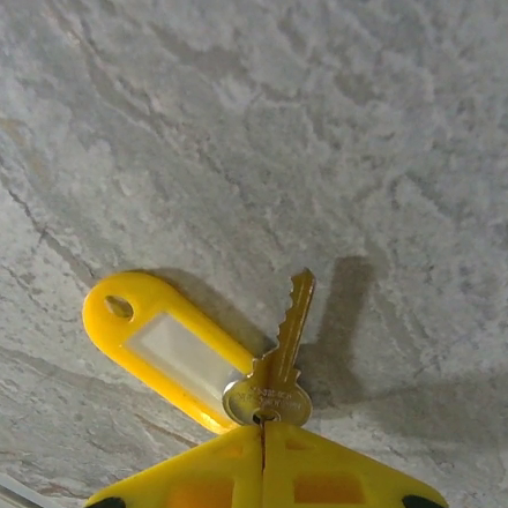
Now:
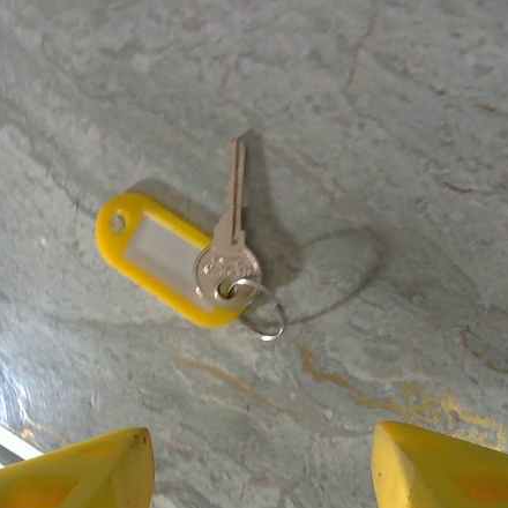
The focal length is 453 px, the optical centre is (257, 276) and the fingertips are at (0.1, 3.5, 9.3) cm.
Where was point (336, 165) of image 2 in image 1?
[447, 347]
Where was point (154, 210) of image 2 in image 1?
[179, 309]
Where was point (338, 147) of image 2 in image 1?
[462, 332]
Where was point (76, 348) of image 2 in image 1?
[4, 374]
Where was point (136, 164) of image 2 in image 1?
[167, 229]
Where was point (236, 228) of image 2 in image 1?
[288, 364]
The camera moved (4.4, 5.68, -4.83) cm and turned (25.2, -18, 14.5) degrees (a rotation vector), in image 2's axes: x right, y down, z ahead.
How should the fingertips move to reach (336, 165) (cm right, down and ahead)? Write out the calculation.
Match in image 1: (447, 347)
Lens distortion: small
With the camera's turn undone = (447, 347) rotated by (-25.2, 18, -14.5) degrees = (761, 530)
Parallax in x = 761 - 336 = 425 px
Pixels from centre = 761 - 257 = 504 px
Depth = (focal length * move right - pixels from centre * move ahead) / parallax = (453 * 4.4 - 504 * (-4.83)) / 425 = (1993.2 - (-2434.32)) / 425 = 4427.52 / 425 = 10.4 cm
Right of the camera = (x - centre x) * depth / focal length = (336 - 257) * 10.4 / 453 = 1.8 cm
Down from the camera = (y - centre y) * depth / focal length = (165 - 276) * 10.4 / 453 = -2.5 cm
Offset = (right, down, depth) - fingertips = (1.8, -2.5, 10.4) - (0.1, 3.5, 9.3) = (1.7, -6.0, 1.1) cm
Between the fingers? no
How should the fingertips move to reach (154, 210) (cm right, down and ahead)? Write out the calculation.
Match in image 1: (179, 309)
Lens distortion: small
With the camera's turn undone = (179, 309) rotated by (-25.2, 18, -14.5) degrees = (363, 533)
Parallax in y = 533 - 210 = 323 px
Pixels from centre = 533 - 276 = 257 px
Depth = (focal length * move down - pixels from centre * move ahead) / parallax = (453 * 5.68 - 257 * (-4.83)) / 323 = (2573.04 - (-1241.31)) / 323 = 3814.35 / 323 = 11.8 cm
Right of the camera = (x - centre x) * depth / focal length = (154 - 257) * 11.8 / 453 = -2.7 cm
Down from the camera = (y - centre y) * depth / focal length = (210 - 276) * 11.8 / 453 = -1.7 cm
Offset = (right, down, depth) - fingertips = (-2.7, -1.7, 11.8) - (0.1, 3.5, 9.3) = (-2.8, -5.2, 2.5) cm
Between the fingers? no
